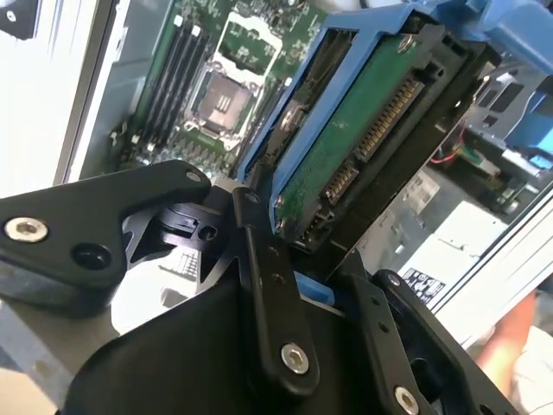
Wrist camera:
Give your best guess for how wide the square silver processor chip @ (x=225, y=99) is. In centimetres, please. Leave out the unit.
5.0
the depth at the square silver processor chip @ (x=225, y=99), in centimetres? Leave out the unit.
42.5
